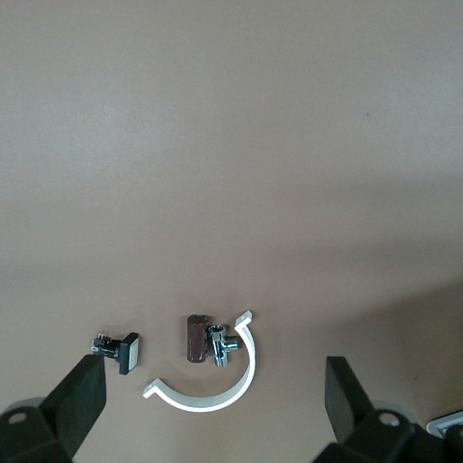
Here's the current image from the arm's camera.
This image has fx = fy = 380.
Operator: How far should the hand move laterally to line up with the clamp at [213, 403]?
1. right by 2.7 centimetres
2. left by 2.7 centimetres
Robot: 2.
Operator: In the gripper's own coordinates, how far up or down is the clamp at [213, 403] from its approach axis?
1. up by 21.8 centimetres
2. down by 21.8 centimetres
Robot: 2.
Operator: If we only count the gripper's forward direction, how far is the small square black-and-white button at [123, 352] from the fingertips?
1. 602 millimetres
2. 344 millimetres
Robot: 2.
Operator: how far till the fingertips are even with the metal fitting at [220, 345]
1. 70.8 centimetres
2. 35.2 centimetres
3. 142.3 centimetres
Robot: 2.
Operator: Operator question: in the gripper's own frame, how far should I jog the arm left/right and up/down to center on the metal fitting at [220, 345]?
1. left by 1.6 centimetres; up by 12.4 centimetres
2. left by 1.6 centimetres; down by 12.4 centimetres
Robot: 2.
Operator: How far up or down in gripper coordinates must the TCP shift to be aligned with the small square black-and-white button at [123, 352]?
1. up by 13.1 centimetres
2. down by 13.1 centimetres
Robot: 2.
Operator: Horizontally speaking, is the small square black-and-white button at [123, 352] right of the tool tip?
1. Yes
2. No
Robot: 2.
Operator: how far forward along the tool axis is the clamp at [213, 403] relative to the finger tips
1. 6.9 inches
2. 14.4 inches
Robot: 2.
